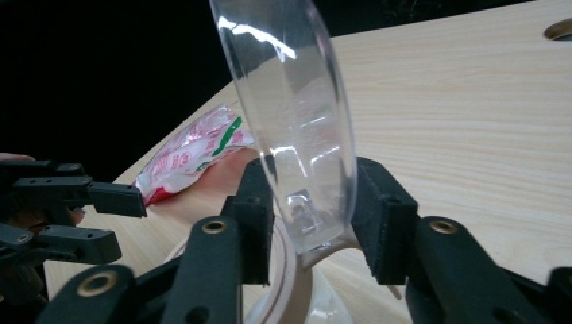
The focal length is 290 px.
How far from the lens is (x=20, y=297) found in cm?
22.6

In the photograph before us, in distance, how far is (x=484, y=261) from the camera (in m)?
0.059

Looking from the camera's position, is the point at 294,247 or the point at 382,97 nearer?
the point at 294,247

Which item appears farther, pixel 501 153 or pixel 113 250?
pixel 501 153

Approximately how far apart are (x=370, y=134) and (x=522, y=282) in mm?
249

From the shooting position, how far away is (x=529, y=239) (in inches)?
6.62

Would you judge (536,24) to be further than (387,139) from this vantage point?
Yes

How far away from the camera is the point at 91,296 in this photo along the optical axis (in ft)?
0.169

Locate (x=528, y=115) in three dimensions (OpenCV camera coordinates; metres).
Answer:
(0.194, -0.037, 0.233)

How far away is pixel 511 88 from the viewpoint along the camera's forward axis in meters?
0.262

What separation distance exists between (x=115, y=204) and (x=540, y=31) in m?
0.432

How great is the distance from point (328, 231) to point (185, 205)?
0.999 ft

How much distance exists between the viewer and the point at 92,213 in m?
0.461

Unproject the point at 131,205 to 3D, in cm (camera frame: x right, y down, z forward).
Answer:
(-10.7, 3.1, 20.3)

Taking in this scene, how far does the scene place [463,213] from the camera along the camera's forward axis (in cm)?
19.6

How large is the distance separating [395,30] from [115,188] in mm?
457

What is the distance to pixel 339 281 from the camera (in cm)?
20.0
